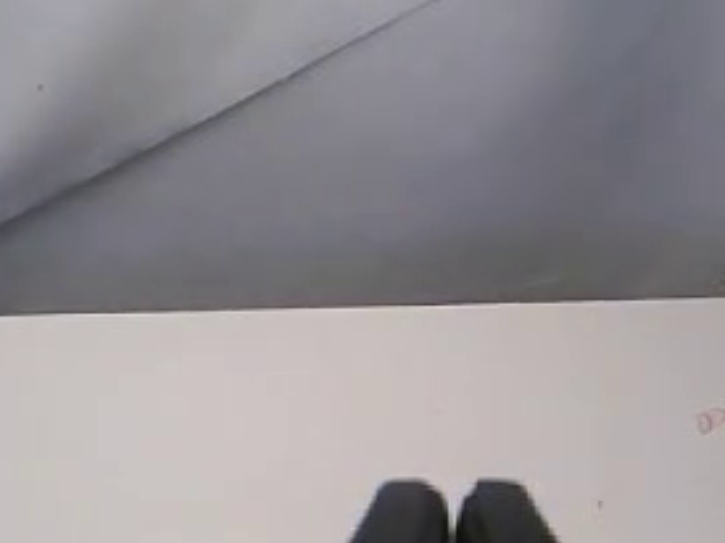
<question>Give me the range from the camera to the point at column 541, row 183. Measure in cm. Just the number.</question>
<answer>80.0</answer>
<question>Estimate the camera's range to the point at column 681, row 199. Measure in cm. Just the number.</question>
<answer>79.1</answer>
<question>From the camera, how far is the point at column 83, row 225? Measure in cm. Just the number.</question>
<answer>86.2</answer>
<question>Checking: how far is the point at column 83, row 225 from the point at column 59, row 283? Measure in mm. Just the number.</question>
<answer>50</answer>
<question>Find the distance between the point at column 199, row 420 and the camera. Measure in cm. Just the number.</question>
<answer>61.6</answer>
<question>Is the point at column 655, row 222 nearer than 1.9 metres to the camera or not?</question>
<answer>Yes</answer>
